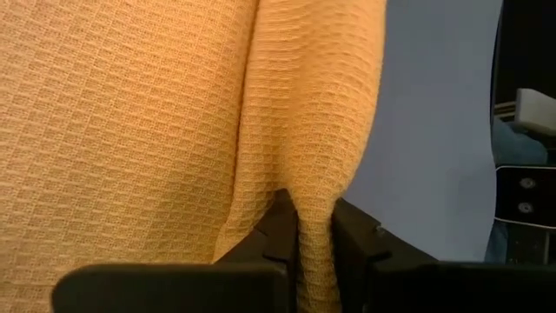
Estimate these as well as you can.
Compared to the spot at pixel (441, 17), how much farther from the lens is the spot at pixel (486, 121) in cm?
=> 3.3 centimetres
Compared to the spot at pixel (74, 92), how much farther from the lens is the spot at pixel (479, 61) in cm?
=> 12.8 centimetres
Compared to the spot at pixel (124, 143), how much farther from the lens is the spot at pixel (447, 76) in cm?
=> 9.7 centimetres
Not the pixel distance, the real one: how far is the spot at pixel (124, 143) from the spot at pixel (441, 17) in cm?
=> 20.9 centimetres
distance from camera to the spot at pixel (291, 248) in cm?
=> 6.4 centimetres
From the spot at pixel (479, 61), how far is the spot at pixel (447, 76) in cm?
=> 4.9 centimetres
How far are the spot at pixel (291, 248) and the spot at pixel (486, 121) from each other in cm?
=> 23.2 centimetres
